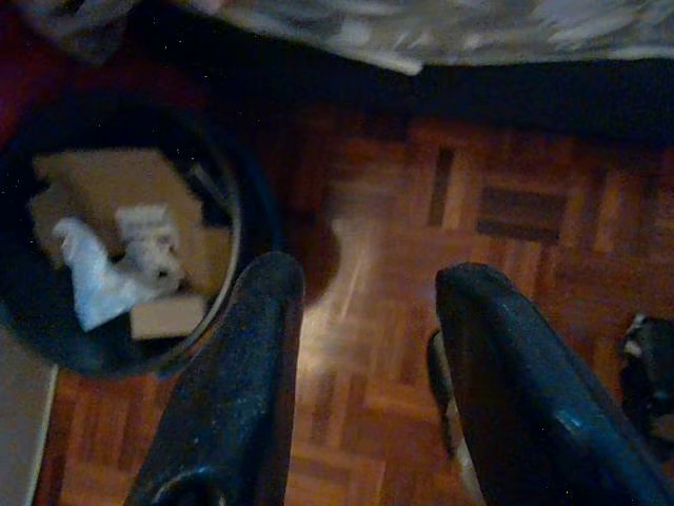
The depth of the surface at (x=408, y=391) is 25 in.
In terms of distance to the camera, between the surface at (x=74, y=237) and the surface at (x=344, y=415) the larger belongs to the surface at (x=344, y=415).
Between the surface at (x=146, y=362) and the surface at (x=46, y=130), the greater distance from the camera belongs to the surface at (x=46, y=130).
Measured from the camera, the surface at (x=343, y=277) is 26 in away.
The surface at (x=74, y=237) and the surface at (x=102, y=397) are 14 in apart.
